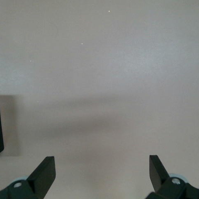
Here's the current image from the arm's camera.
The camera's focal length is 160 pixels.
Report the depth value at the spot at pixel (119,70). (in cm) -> 58.9
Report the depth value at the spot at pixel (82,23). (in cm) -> 58.3
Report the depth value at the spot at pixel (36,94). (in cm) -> 64.3
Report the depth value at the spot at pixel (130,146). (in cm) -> 62.5
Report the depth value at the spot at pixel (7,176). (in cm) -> 71.4
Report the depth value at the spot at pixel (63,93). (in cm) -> 62.9
